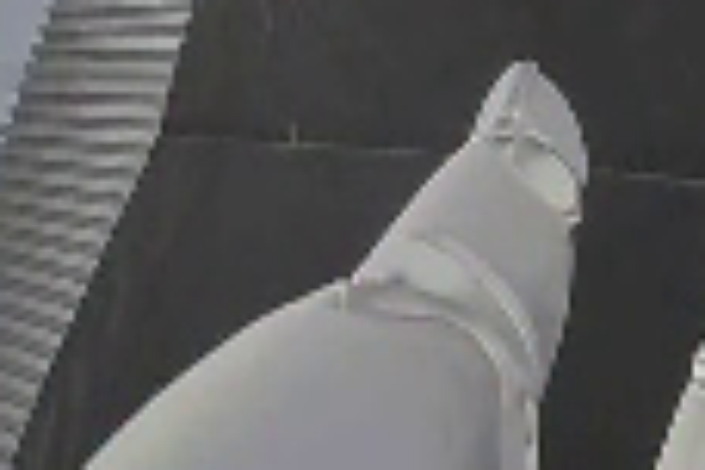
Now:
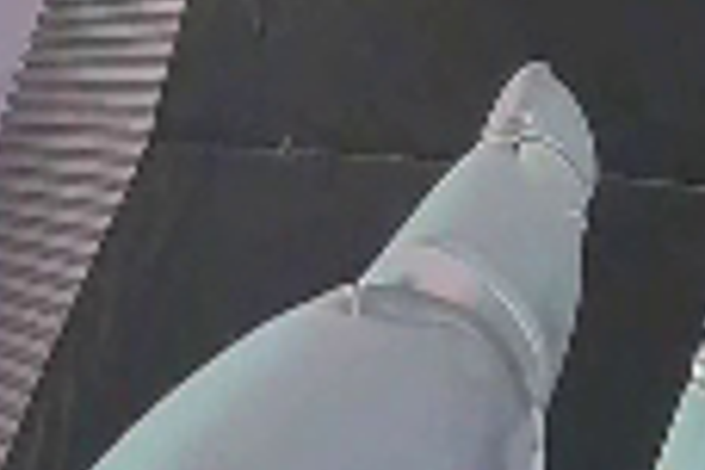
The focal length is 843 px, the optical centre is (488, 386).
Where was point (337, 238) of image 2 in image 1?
[337, 232]
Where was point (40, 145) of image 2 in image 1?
[49, 136]
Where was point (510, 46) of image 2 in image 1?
[507, 42]
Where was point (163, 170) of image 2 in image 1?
[173, 161]
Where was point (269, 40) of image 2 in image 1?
[277, 33]
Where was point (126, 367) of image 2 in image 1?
[134, 359]
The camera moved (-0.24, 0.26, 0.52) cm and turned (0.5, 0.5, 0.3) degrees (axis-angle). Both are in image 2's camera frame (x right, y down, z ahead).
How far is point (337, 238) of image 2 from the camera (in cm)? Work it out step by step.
In image 1: (337, 232)
Lens distortion: too large to triangulate
Depth ≈ 94.8 cm
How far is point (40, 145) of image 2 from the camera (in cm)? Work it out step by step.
In image 1: (49, 136)
Lens distortion: too large to triangulate
Depth ≈ 132.9 cm
